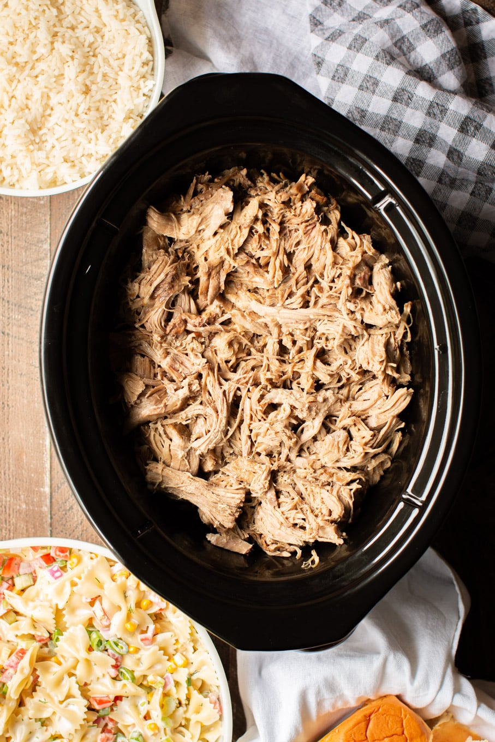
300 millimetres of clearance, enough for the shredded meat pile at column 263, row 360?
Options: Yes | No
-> Yes
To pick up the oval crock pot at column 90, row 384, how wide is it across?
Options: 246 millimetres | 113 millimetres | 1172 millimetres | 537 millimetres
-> 246 millimetres
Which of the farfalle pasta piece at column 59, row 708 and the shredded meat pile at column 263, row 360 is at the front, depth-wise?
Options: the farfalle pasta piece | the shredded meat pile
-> the shredded meat pile
